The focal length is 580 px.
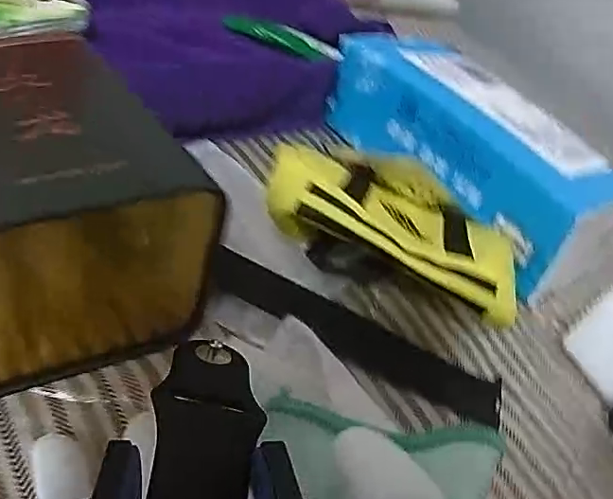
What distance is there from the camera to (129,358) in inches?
6.73

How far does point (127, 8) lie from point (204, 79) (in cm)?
18.4

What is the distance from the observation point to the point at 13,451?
137 mm

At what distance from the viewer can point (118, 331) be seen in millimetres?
163

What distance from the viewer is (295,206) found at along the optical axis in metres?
0.202

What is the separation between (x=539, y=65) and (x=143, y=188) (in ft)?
2.364

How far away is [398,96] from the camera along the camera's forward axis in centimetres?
28.3

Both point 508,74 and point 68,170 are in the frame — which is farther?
point 508,74

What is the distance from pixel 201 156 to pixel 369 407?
0.148m

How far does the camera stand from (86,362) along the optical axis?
16.3cm

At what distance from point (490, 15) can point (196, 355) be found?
77.4 centimetres

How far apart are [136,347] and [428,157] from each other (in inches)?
6.75

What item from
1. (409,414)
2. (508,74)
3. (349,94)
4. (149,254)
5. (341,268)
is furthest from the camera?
(508,74)

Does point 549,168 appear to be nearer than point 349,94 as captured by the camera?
Yes

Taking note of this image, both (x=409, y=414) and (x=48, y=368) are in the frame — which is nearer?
(x=48, y=368)

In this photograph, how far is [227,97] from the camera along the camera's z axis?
0.279 m

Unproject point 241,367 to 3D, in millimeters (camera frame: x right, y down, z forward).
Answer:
(-15, 28, 138)

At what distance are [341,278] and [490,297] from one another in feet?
0.195

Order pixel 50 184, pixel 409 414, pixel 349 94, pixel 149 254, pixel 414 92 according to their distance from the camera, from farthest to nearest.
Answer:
pixel 349 94, pixel 414 92, pixel 409 414, pixel 149 254, pixel 50 184

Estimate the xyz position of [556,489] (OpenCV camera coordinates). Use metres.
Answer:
(0.095, 0.082, 0.186)

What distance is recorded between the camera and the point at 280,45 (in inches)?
15.71

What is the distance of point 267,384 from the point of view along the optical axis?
17.3 cm

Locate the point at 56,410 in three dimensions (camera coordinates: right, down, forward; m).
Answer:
(-0.071, 0.046, 0.151)
